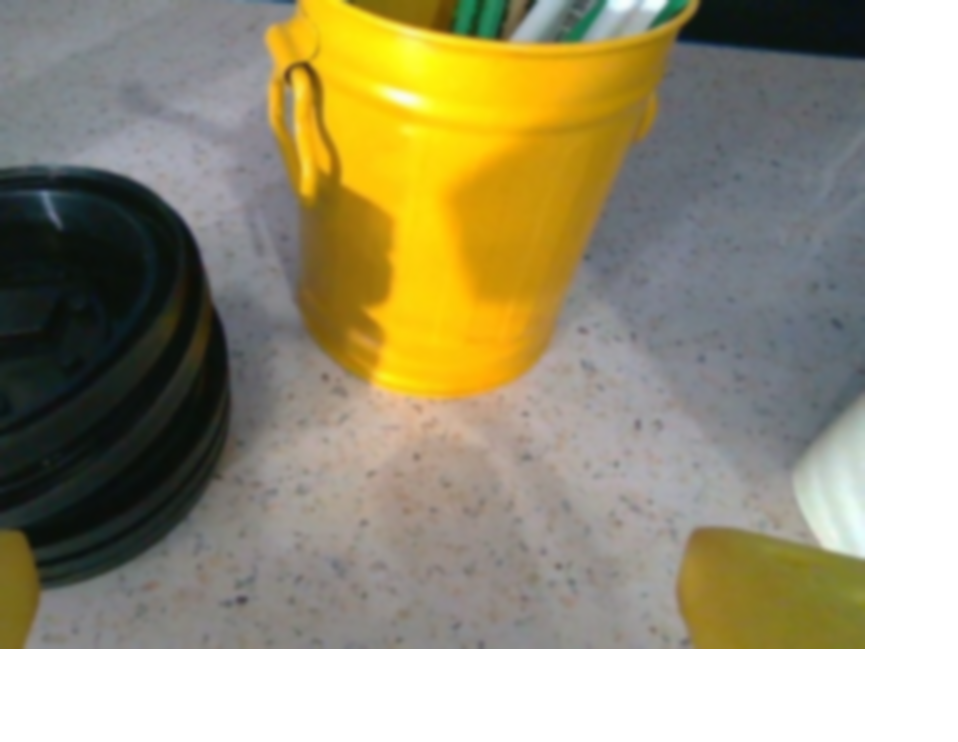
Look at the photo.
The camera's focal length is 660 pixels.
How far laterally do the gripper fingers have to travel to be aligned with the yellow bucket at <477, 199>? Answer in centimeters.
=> 2.8 cm right
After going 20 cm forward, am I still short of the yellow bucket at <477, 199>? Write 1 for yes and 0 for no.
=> 0
